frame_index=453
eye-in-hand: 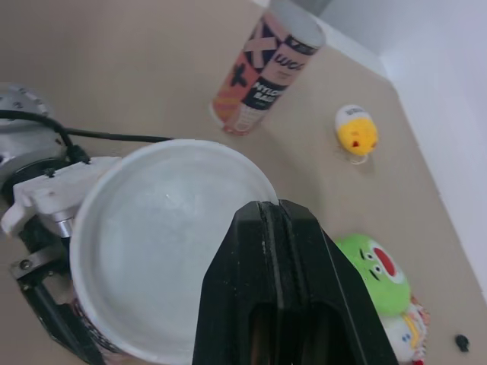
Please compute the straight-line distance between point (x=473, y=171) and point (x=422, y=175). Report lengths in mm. approx. 85 mm
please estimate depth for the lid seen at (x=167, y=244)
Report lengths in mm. approx. 106 mm
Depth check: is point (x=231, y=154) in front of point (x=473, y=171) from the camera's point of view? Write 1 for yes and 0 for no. 1
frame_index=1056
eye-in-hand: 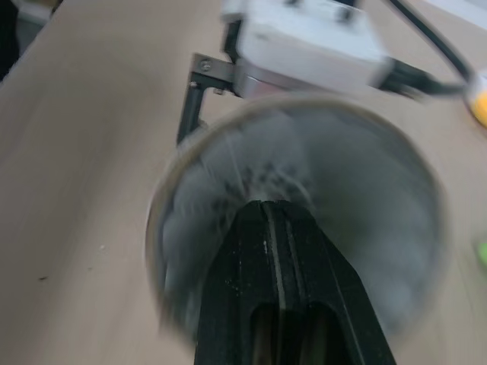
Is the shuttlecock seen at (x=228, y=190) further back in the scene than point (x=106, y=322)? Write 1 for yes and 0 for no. 0
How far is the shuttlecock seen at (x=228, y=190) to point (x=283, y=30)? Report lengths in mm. approx. 53 mm
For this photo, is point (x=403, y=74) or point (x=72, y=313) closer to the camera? point (x=403, y=74)
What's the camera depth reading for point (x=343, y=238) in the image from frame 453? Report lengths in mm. approx. 398 mm
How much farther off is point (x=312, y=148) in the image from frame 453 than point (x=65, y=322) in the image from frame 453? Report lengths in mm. approx. 274 mm
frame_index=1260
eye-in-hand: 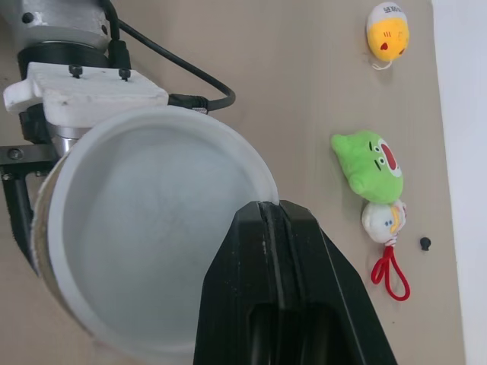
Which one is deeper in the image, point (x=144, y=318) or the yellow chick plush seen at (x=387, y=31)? the yellow chick plush seen at (x=387, y=31)
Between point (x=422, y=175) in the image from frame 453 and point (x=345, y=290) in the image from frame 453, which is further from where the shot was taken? point (x=422, y=175) in the image from frame 453
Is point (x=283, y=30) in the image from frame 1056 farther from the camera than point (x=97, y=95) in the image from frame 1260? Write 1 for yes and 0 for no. 0
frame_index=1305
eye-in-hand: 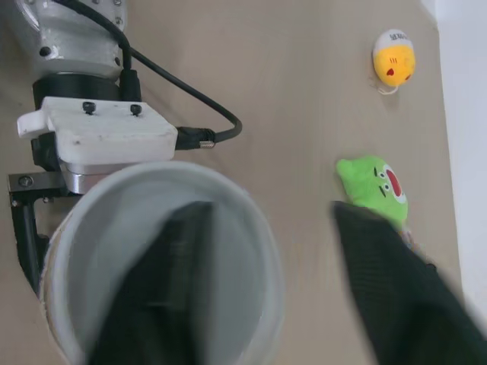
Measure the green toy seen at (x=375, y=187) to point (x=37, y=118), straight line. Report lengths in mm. approx. 334 mm
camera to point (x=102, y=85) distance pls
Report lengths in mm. approx. 179 mm
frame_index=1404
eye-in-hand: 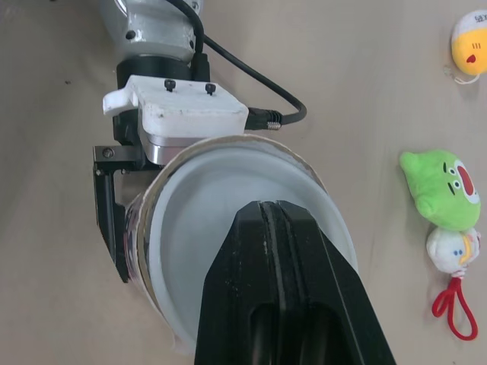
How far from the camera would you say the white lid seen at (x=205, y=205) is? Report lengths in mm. approx. 102 mm
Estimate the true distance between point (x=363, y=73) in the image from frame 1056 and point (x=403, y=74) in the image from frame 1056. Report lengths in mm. approx. 26 mm
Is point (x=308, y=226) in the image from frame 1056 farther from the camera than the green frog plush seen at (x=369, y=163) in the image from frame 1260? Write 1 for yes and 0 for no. 0
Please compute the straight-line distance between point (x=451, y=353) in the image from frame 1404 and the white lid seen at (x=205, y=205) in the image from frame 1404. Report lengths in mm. approx. 419 mm
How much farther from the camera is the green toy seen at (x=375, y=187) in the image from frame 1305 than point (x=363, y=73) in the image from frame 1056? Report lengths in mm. 256 mm
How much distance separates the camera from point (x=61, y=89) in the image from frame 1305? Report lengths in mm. approx. 165 mm
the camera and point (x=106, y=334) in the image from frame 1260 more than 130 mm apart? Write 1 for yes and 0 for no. 0
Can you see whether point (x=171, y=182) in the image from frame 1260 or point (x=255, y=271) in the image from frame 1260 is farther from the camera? point (x=171, y=182) in the image from frame 1260
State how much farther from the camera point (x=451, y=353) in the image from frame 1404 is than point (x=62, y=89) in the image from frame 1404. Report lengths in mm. approx. 149 mm
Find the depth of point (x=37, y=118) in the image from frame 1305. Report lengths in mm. approx. 155 mm
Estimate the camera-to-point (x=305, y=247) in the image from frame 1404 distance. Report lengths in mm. approx. 66 mm
